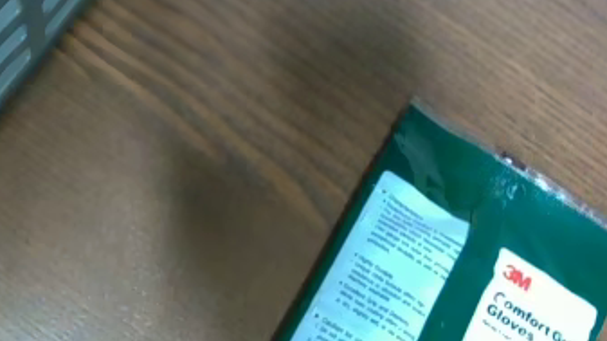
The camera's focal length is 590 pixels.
Find the depth of the spot at (249, 156). A rough figure will do.
=> About 29 centimeters
How far does the spot at (96, 107) lie from the point of view of this shot? A rough figure will do.
=> About 27 centimeters
How far is it from the spot at (384, 184) over to the spot at (227, 332)? A rough figure will do.
=> About 10 centimeters
So how far away from us is the spot at (485, 264) in this picture? A rough figure will do.
=> About 29 centimeters
